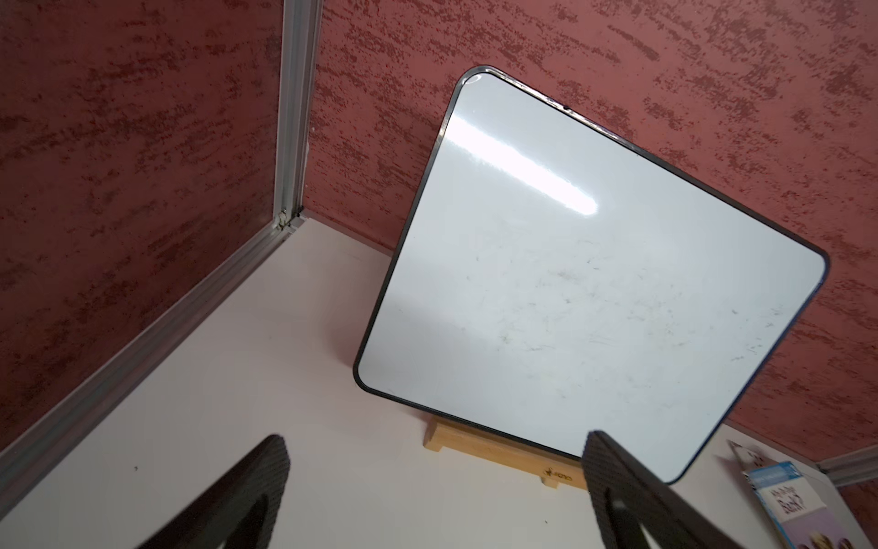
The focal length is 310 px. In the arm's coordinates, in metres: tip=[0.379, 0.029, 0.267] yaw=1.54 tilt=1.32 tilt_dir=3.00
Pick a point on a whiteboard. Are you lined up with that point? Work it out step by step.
Whiteboard: pixel (589, 285)
Spot straight below the gripper: below the picture
Offset right in the picture ≈ 0.178 m
Offset up in the picture ≈ 0.174 m
Picture right, in the arm's axes = (cos(yaw), sin(yaw)) = (cos(1.54), sin(1.54)) = (0.031, 1.000)
Picture up, in the arm's axes = (-sin(yaw), cos(yaw)) = (-1.000, 0.031)
Move = offset right × picture right + offset up × picture up = 0.178 × (0.031, 1.000) + 0.174 × (-1.000, 0.031) = (-0.168, 0.183) m
Goal = tip + move = (0.379, 0.029) + (-0.168, 0.183) = (0.211, 0.212) m
Length of the move = √((-0.168)² + 0.183²) = 0.248 m
Lined up (within 0.02 m)? 0.248 ≥ 0.02, so no
